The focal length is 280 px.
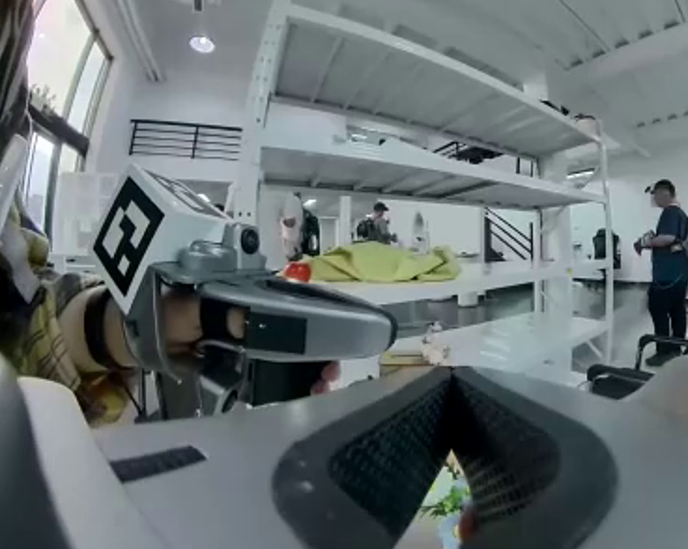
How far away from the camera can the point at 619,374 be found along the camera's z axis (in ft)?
2.517

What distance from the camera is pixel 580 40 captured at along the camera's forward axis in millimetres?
1364

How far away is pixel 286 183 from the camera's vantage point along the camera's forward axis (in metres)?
1.295

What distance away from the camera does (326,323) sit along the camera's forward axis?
0.484 ft

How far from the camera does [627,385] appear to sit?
2.394ft
